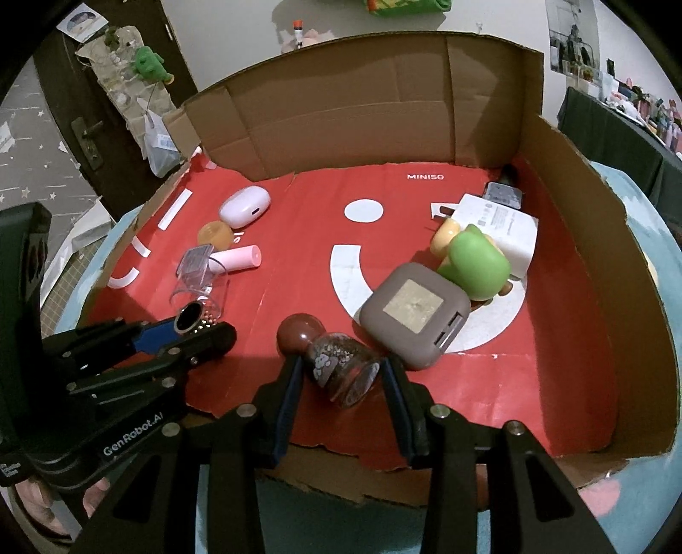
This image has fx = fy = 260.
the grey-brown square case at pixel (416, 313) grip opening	4.7 centimetres
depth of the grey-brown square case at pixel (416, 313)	12.3 centimetres
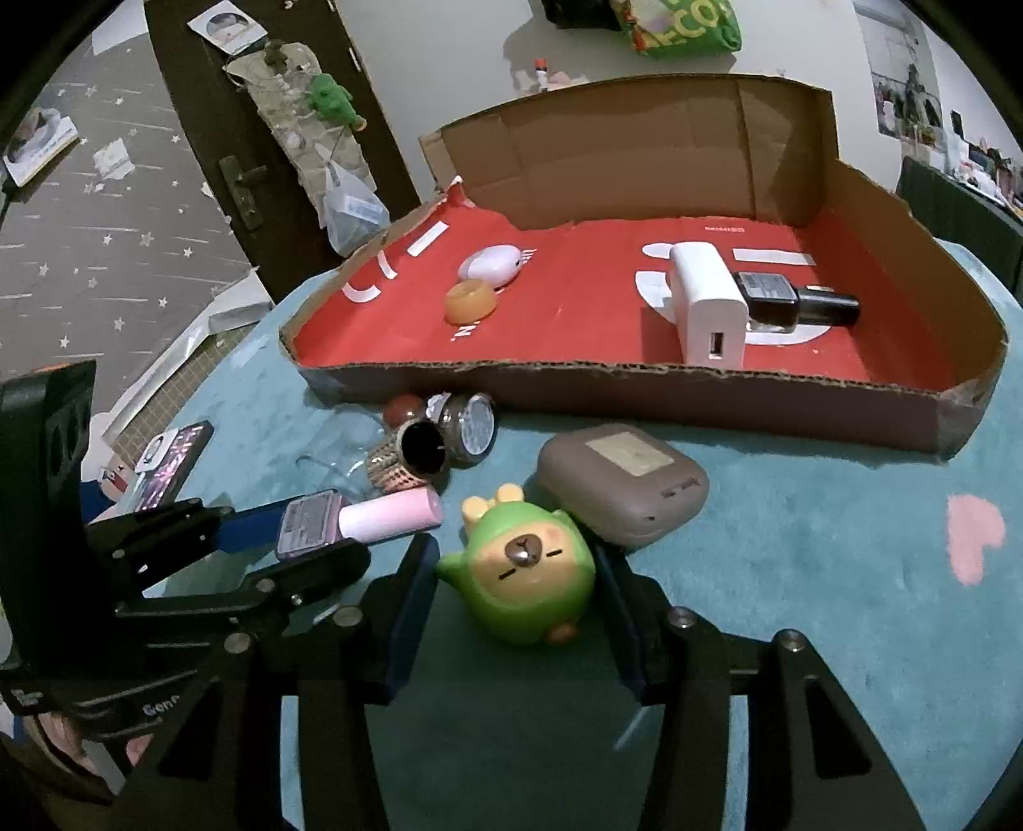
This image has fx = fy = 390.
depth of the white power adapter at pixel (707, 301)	12.7 centimetres
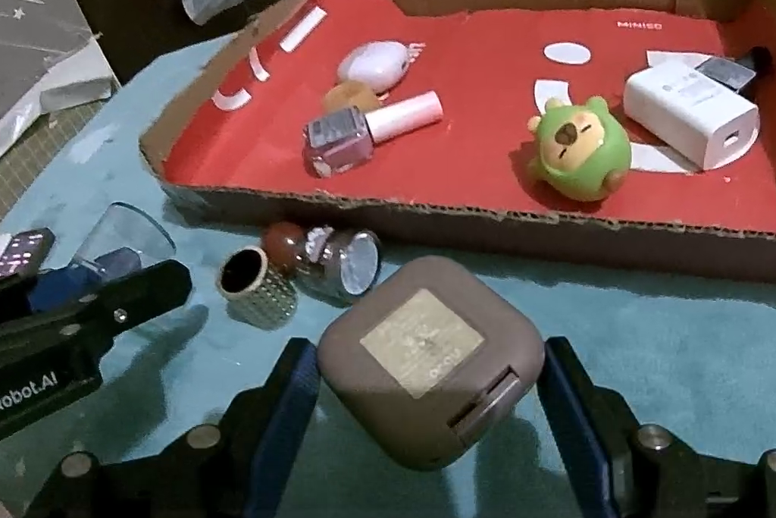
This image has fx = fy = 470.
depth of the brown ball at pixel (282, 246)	19.4 centimetres
